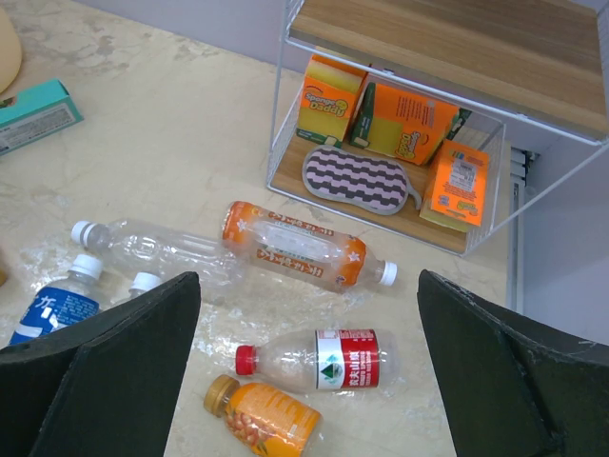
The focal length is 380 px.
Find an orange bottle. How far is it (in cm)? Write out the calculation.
Pixel: (330, 259)
Endpoints: (224, 225), (394, 279)
Size in pixels = sqrt((394 - 224)**2 + (279 - 225)**2) = 178 px
Physical size ~ 21.7 cm
Depth = focal length * physical size / size in pixels = 380 * 21.7 / 178 = 46.3 cm
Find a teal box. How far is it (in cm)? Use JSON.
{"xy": [43, 109], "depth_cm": 49.1}
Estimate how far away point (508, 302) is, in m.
0.524
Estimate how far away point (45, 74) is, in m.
0.570
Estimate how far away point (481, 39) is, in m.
0.351
